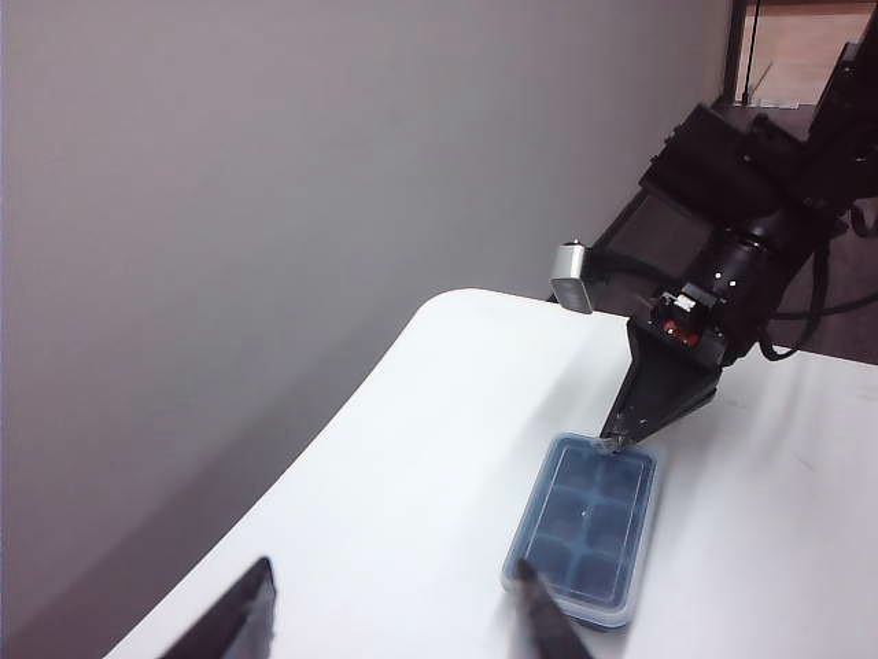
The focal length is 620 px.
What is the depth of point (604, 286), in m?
0.430
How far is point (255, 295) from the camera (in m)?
0.806
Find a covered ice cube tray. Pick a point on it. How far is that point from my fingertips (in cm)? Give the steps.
Where the fingertips would meet: pixel (389, 580), depth ~ 9.5 cm
Covered ice cube tray: pixel (583, 529), depth ~ 35.8 cm
Ahead = object depth - fingertip depth = 35.8 - 9.5 = 26.3 cm
Right of the fingertips ~ 8.6 cm
Down from the fingertips ~ 7.6 cm
Total distance = sqrt(ahead**2 + right**2 + down**2) = sqrt(26.3**2 + 8.6**2 + 7.6**2) = 28.7 cm
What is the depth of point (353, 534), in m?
0.405
